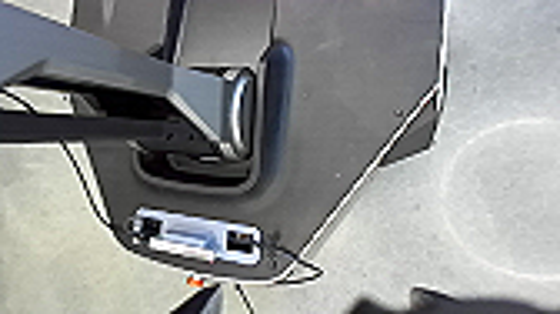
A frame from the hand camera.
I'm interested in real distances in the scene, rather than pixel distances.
> what is distance between the spot at [345, 155] and the spot at [481, 168]
No need to be exact. Answer in a sentence.
The Euclidean distance from the spot at [345, 155] to the spot at [481, 168] measures 408 mm.
> Checking: how far is the spot at [111, 215] from the spot at [495, 225]? No need to be exact. Answer in a sentence.
Measured point to point, the spot at [111, 215] and the spot at [495, 225] are 745 mm apart.
> Compared with the spot at [471, 285], is the spot at [275, 98] farther from the camera?
No
> So how far away from us is the spot at [111, 215] in this picture? No need to be exact. Answer in a sentence.
The camera depth at the spot at [111, 215] is 517 mm.
> quick q: the spot at [481, 168] under 1000 mm from the cam?
Yes
> Is the spot at [345, 155] more distant from the camera than 200 mm?
Yes
> So how far away from us is the spot at [495, 225] in this picture? No need to be exact. Answer in a sentence.
Relative to the camera, the spot at [495, 225] sits at a depth of 625 mm.
> What depth does the camera see the spot at [398, 148] at? No need to be exact. Answer in a sentence.
The image puts the spot at [398, 148] at a depth of 417 mm.
